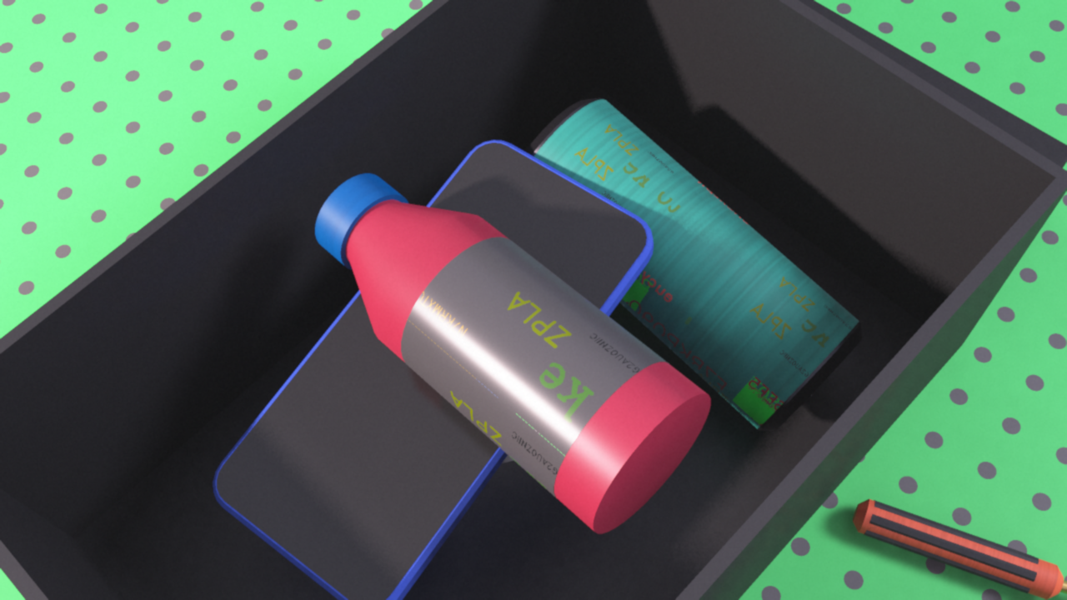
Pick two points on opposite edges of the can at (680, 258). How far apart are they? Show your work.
True size ≈ 13.3 cm
Edges: (541, 132), (819, 385)
Size in the image = √((819 - 541)² + (385 - 132)²) = 376 px
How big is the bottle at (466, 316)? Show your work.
True size ≈ 13.9 cm
Edges: (324, 204), (669, 477)
Size in the image = √((669 - 324)² + (477 - 204)²) = 440 px
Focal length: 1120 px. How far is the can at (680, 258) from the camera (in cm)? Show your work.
Depth = focal length · true size / size in the image = 1120 · 13.3 / 376 = 39.6 cm
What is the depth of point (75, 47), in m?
0.545
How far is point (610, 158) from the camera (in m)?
0.402
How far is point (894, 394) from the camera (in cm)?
34.9
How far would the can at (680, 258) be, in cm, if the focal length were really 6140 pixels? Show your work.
Depth = focal length · true size / size in the image = 6140 · 13.3 / 376 = 217.2 cm
